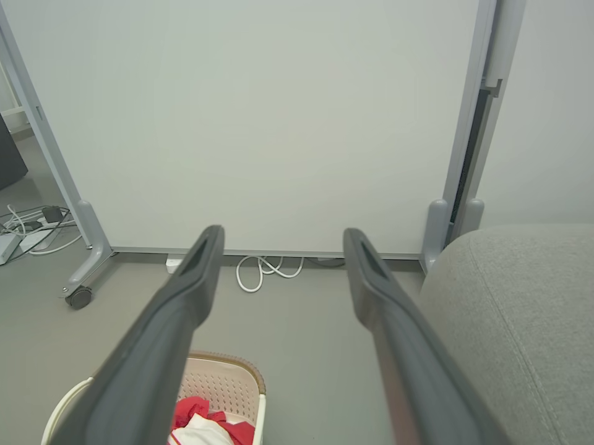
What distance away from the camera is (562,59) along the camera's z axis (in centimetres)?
53.8

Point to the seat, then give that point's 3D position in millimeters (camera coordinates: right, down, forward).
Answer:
(542, 296), at (253, 76, 313)

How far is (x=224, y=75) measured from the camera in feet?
2.04

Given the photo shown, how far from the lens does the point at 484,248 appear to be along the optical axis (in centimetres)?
40.6

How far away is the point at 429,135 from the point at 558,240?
0.34m

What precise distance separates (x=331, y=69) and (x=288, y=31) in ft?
0.35

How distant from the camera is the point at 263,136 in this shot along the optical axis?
683mm

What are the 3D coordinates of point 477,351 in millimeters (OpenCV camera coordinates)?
(188, 135, 317)

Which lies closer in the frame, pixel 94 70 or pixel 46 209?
pixel 94 70

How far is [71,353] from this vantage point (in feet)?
2.25

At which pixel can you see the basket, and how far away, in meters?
[226, 362], 0.491 meters

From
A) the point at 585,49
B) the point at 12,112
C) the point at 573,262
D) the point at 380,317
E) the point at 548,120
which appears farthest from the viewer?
the point at 12,112

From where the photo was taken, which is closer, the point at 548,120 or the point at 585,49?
the point at 585,49

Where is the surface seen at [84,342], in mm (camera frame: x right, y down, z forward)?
(-522, 296, 713)

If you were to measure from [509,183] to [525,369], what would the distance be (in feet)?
1.78

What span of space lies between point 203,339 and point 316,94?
607 millimetres

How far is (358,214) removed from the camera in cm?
76.5

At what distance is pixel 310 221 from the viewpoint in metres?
0.79

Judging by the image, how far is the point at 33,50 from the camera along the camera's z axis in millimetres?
628
